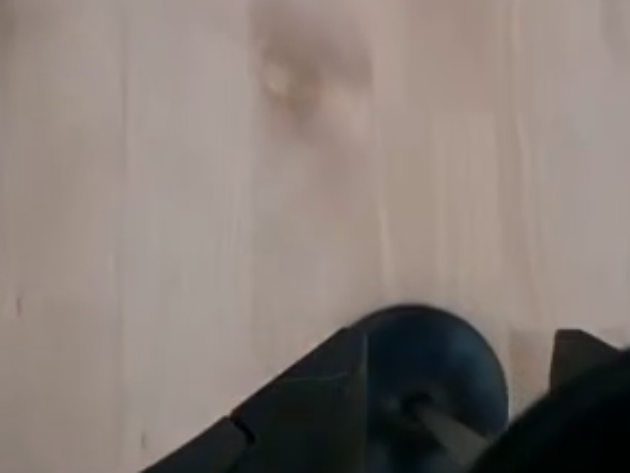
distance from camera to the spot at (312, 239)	27.1 centimeters
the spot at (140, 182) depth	27.5 centimeters
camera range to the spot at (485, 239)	27.0 centimeters
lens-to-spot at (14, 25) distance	28.4 centimeters
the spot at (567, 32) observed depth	28.0 centimeters
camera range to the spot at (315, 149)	27.5 centimeters
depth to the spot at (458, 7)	28.2 centimeters
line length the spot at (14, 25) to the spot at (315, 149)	12.3 centimeters
